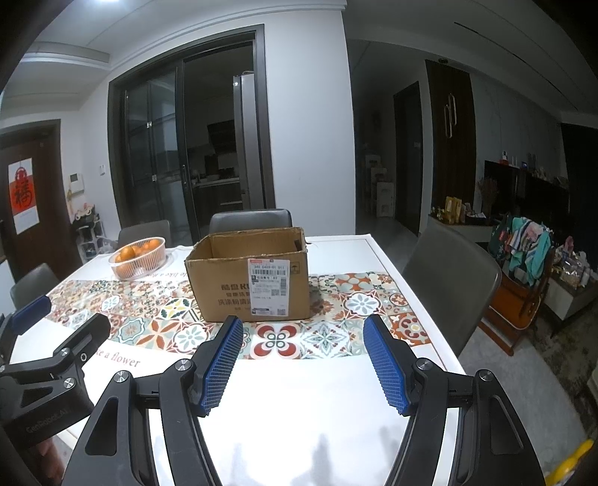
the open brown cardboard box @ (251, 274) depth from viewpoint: 15.9 in
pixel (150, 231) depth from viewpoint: 36.6 in
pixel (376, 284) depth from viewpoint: 21.9 in
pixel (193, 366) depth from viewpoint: 2.9 in
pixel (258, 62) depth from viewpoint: 46.7 in
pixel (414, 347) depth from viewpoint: 14.0 in
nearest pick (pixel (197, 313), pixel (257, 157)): Pixel (197, 313)
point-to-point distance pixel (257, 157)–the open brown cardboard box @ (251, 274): 57.0 in
